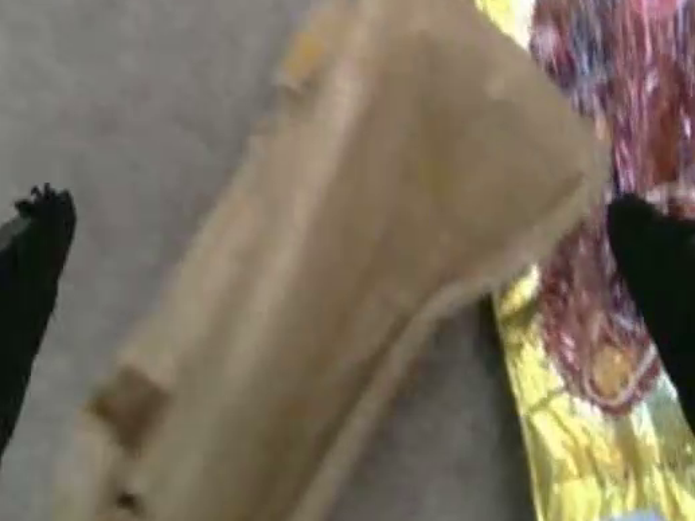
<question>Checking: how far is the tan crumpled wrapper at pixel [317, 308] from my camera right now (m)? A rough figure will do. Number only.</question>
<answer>0.12</answer>
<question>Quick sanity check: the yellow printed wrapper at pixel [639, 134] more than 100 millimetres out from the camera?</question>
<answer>yes</answer>
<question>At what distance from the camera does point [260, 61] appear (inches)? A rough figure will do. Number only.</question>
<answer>7</answer>
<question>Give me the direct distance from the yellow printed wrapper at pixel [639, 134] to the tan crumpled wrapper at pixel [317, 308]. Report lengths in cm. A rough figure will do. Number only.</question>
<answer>9</answer>
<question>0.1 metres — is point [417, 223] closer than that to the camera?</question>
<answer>no</answer>
